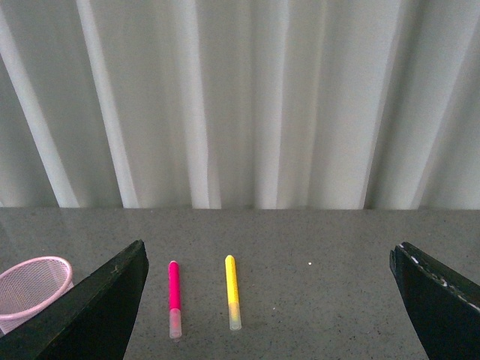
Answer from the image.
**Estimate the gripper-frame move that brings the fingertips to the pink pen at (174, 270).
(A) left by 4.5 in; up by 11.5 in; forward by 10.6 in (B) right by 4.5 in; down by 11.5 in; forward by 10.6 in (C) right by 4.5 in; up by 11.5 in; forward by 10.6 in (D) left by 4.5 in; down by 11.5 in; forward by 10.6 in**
(D) left by 4.5 in; down by 11.5 in; forward by 10.6 in

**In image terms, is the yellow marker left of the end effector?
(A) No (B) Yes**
(B) Yes

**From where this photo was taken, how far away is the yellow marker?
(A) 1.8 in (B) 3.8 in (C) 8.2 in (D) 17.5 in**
(D) 17.5 in

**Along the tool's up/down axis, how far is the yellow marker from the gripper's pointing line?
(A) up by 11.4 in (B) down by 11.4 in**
(B) down by 11.4 in

